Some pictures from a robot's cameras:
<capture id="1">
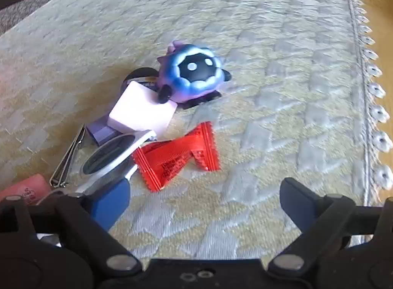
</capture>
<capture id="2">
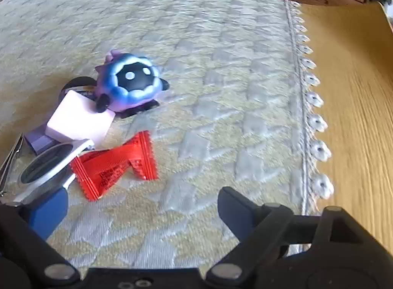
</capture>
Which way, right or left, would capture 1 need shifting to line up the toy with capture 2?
Left
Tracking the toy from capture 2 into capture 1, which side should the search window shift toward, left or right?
Right
